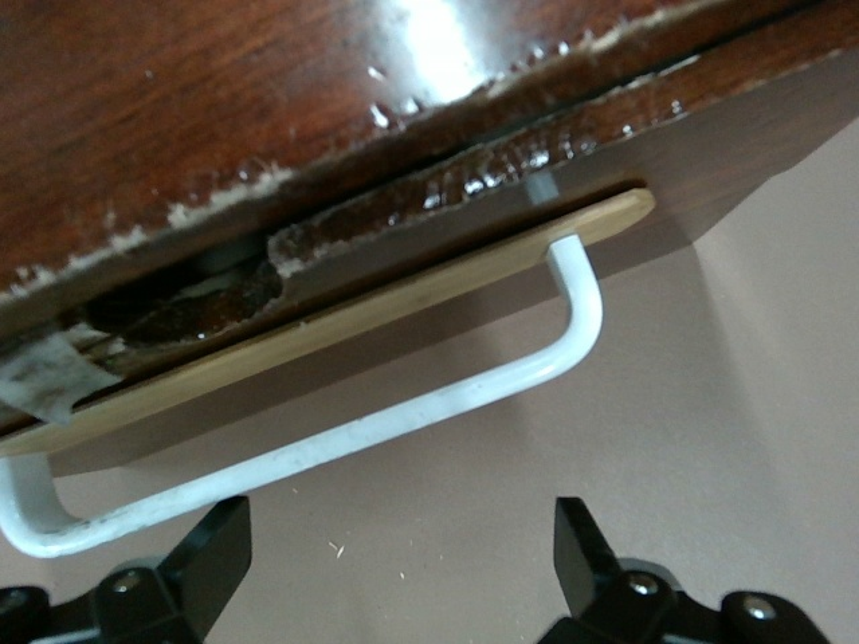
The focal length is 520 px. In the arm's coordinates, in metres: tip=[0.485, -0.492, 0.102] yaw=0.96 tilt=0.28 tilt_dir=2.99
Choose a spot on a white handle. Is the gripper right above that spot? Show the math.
White handle: at (36, 523)
Going straight down, the gripper lands at: (442, 479)
Error right in the picture ~ -0.087 m
Error up in the picture ~ 0.009 m (measured in the arm's xy plane; from this camera angle, the point appears below the landing spot)
Picture right, in the arm's axes = (cos(yaw), sin(yaw)) = (cos(0.96), sin(0.96)) = (0.574, 0.819)
Picture up, in the arm's axes = (-sin(yaw), cos(yaw)) = (-0.819, 0.574)
Move = error right * picture right + error up * picture up = -0.087 * (0.574, 0.819) + 0.009 * (-0.819, 0.574) = (-0.057, -0.066) m
Target = tip + move = (0.485, -0.492) + (-0.057, -0.066) = (0.428, -0.558) m
Distance to move = sqrt((-0.057)**2 + (-0.066)**2) = 0.087 m
Lined up (within 0.02 m)? 0.087 >= 0.02, so no
